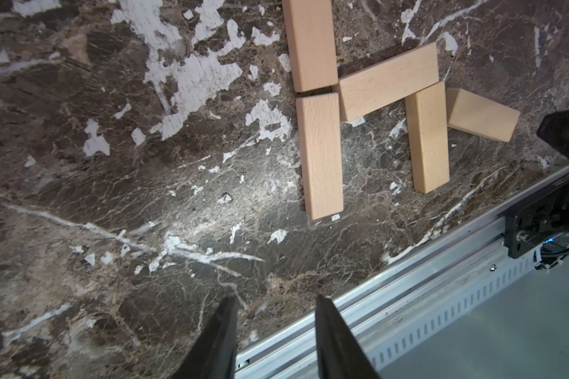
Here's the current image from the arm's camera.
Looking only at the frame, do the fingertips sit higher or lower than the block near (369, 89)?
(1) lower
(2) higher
(1) lower
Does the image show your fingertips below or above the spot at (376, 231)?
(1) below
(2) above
(1) below
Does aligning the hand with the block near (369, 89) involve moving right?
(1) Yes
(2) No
(1) Yes
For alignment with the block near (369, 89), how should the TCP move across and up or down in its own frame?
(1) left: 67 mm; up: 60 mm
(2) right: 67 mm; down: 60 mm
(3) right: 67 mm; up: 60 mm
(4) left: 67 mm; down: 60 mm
(3) right: 67 mm; up: 60 mm
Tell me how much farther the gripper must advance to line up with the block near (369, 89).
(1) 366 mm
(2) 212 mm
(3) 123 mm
(3) 123 mm
